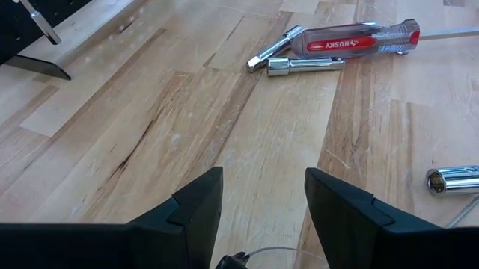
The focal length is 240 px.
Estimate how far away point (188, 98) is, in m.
0.22
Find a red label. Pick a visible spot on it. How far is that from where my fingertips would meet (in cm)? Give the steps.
Where the fingertips would meet: at (264, 179), depth: about 11.0 cm
Red label: at (361, 42), depth: about 21.4 cm
Ahead = object depth - fingertip depth = 21.4 - 11.0 = 10.4 cm
Right of the fingertips: about 9.7 cm
Down from the fingertips: about -10.4 cm
Straight-line distance = sqrt(ahead^2 + right^2 + down^2) = sqrt(10.4^2 + 9.7^2 + (-10.4)^2) = 17.6 cm
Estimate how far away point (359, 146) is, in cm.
17.6
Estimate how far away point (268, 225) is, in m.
0.15
